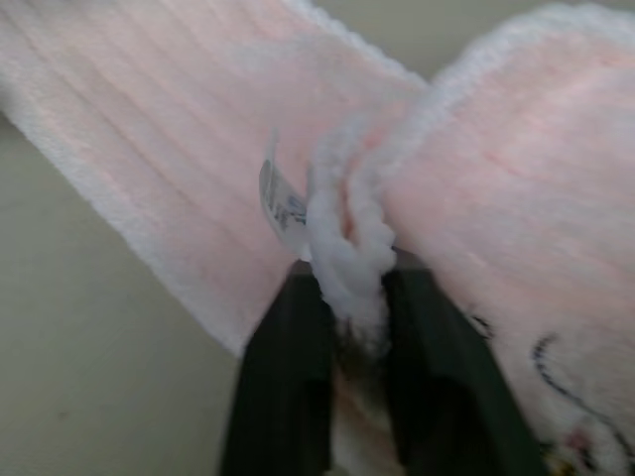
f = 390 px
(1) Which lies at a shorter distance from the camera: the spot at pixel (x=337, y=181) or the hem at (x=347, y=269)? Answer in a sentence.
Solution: That's the hem at (x=347, y=269).
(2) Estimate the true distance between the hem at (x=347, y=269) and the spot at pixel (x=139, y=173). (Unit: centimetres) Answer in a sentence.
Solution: I get 8.4 cm.
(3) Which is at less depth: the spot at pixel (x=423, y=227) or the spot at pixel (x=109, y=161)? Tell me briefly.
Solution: The spot at pixel (x=423, y=227), it seems.
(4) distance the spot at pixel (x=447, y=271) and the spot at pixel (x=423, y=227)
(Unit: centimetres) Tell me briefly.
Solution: 1.1 cm or so.
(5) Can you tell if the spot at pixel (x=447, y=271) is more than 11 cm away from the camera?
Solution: no
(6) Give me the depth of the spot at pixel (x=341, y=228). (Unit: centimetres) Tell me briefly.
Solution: Somewhere near 7.6 cm.
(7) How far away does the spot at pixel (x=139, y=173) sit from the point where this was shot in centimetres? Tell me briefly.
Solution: Somewhere near 12.2 cm.
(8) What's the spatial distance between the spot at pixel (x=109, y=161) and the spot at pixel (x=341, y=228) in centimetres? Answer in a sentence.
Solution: It comes to 8.8 cm.
